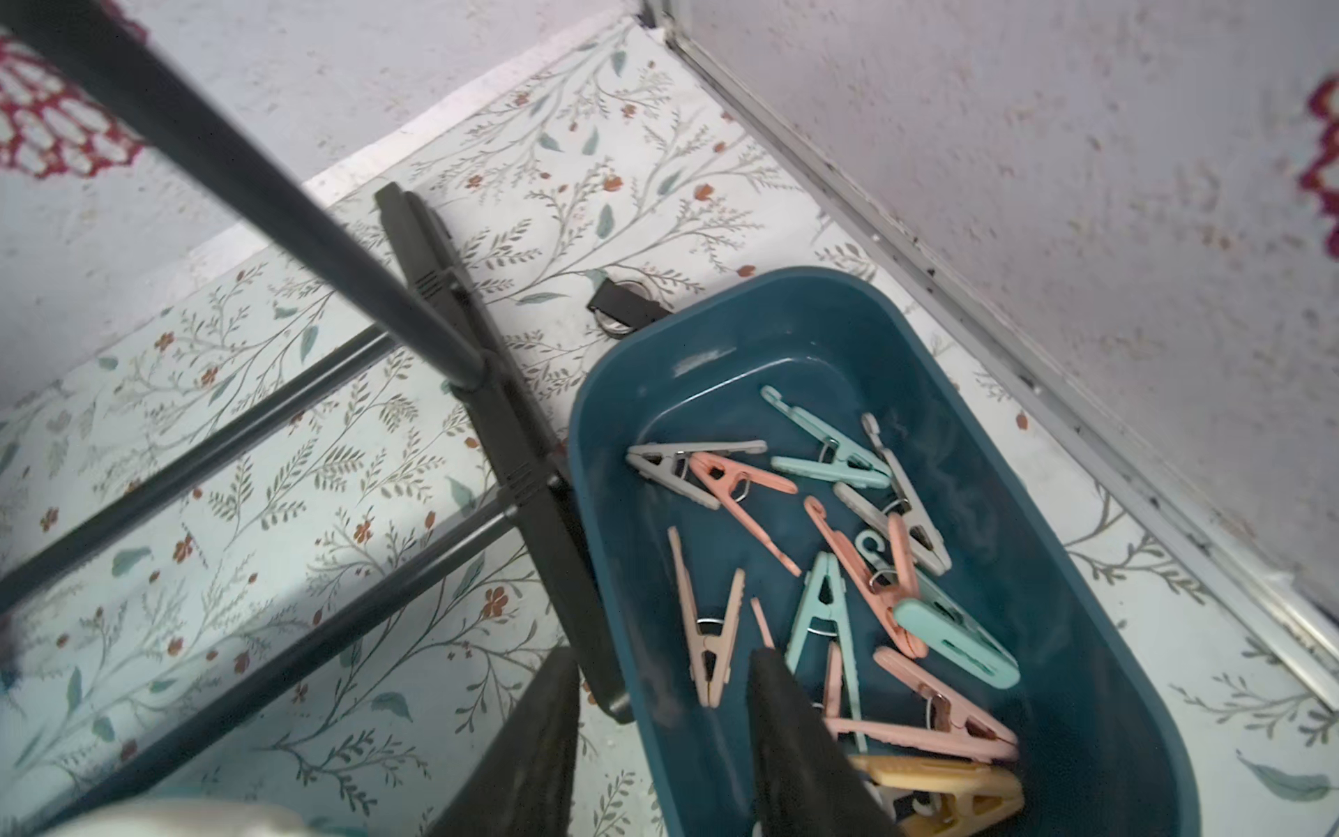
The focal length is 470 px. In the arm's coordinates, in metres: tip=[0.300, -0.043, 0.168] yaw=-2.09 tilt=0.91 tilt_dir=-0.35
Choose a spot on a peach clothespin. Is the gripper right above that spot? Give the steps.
Peach clothespin: pixel (718, 472)
Where the gripper would land: (732, 656)
Gap right in the picture ≈ -0.003 m
Gap up in the picture ≈ 0.087 m
Picture right, in the arm's axes = (cos(yaw), sin(yaw)) = (cos(-2.09), sin(-2.09)) = (-0.496, -0.868)
Picture up, in the arm's axes = (-sin(yaw), cos(yaw)) = (0.868, -0.496)
Move = gap right * picture right + gap up * picture up = -0.003 * (-0.496, -0.868) + 0.087 * (0.868, -0.496) = (0.077, -0.041) m
New position = tip + move = (0.300, -0.043) + (0.077, -0.041) = (0.377, -0.084) m
Length of the move = sqrt(0.077^2 + (-0.041)^2) = 0.087 m
Lined up (within 0.02 m)? 0.087 >= 0.02, so no
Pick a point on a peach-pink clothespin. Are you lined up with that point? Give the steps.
Peach-pink clothespin: pixel (881, 597)
Where the gripper would land: (732, 656)
Gap right in the picture ≈ 0.070 m
Gap up in the picture ≈ 0.024 m
Picture right, in the arm's axes = (cos(yaw), sin(yaw)) = (cos(-2.09), sin(-2.09)) = (-0.496, -0.868)
Picture up, in the arm's axes = (-sin(yaw), cos(yaw)) = (0.868, -0.496)
Move = gap right * picture right + gap up * picture up = 0.070 * (-0.496, -0.868) + 0.024 * (0.868, -0.496) = (-0.014, -0.073) m
New position = tip + move = (0.300, -0.043) + (-0.014, -0.073) = (0.286, -0.116) m
Length of the move = sqrt((-0.014)^2 + (-0.073)^2) = 0.074 m
Lined up (within 0.02 m)? 0.074 >= 0.02, so no
